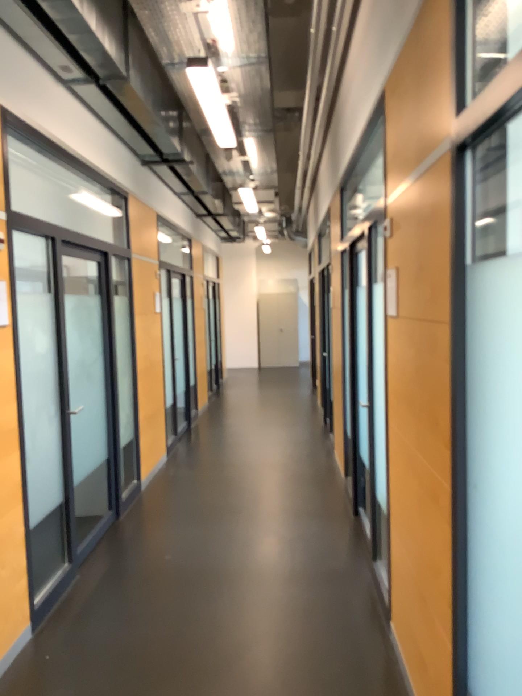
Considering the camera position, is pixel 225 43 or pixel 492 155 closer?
pixel 492 155

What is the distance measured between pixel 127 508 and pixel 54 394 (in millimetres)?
1653

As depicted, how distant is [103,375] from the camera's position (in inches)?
170

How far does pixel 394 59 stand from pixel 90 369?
9.47ft

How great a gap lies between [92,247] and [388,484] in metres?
2.37

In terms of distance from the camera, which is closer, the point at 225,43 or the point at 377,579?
the point at 377,579

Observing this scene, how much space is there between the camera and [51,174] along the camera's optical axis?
3.42m

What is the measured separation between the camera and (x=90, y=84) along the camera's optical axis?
396 cm

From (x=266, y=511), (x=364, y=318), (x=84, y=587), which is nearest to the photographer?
(x=84, y=587)

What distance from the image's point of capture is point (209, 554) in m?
3.69

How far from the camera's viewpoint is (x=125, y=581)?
3354 millimetres

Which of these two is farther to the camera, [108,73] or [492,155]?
[108,73]

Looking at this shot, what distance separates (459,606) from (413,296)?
105 cm

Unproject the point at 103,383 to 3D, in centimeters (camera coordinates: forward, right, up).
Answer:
(433, -119, -33)

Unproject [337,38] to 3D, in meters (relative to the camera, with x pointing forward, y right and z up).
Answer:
(3.43, 0.47, 1.82)

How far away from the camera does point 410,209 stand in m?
2.14

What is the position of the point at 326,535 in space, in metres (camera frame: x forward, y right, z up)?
(3.96, 0.46, -1.35)

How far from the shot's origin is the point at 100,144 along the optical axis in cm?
416

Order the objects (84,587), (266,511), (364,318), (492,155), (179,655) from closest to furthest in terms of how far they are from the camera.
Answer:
(492,155) → (179,655) → (84,587) → (364,318) → (266,511)

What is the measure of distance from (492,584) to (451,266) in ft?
2.80

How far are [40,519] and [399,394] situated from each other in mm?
2024

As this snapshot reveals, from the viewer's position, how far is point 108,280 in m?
4.27

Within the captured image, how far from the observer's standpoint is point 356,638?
9.03 ft
